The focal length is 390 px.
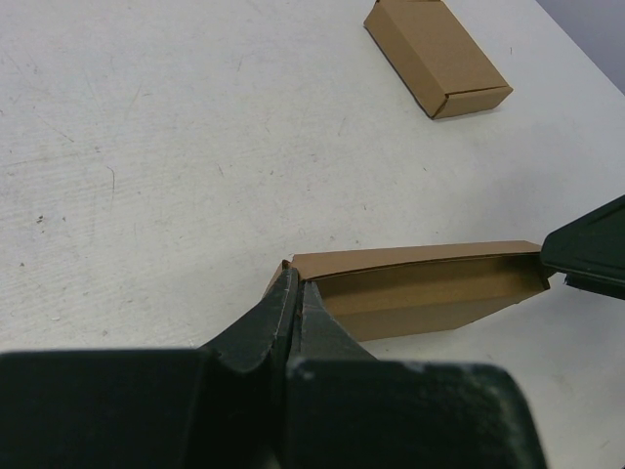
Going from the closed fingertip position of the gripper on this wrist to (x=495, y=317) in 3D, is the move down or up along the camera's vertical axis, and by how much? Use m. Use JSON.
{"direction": "down", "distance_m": 0.037}

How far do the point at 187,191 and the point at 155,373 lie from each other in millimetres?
233

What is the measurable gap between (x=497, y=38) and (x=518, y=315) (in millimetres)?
329

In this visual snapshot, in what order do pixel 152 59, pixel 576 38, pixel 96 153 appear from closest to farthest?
1. pixel 96 153
2. pixel 152 59
3. pixel 576 38

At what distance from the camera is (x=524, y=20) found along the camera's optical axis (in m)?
0.466

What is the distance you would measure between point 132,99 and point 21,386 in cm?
28.6

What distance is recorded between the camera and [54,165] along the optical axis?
23.7cm

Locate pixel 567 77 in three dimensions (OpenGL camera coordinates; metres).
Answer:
(0.292, 0.183, -0.431)

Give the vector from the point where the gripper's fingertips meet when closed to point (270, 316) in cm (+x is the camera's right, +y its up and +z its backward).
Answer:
(-0.5, -0.3, 5.0)

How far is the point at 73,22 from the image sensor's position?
0.954 feet

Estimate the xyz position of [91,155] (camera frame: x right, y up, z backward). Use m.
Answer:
(-0.142, 0.054, -0.246)

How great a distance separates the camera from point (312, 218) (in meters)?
0.267

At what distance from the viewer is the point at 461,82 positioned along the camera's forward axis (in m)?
0.330

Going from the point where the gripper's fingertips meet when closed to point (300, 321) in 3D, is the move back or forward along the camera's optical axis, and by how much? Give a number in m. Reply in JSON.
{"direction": "back", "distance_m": 0.053}

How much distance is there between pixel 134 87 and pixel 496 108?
326mm

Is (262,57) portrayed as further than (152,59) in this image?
Yes

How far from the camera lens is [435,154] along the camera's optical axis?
12.75 inches

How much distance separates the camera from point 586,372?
26.5 centimetres

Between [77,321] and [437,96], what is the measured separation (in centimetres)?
31.1

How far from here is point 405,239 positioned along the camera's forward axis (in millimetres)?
278

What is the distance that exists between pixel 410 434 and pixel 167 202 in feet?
0.786

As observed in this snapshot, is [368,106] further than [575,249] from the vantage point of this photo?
Yes

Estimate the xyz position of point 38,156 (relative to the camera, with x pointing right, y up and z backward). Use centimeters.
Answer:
(-17.0, 5.1, -23.7)

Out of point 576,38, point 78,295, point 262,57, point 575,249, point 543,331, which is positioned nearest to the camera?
point 575,249

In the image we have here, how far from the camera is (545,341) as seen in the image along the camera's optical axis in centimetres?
26.8

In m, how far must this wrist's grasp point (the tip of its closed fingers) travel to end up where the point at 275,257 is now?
0.099

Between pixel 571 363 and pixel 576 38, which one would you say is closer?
pixel 571 363
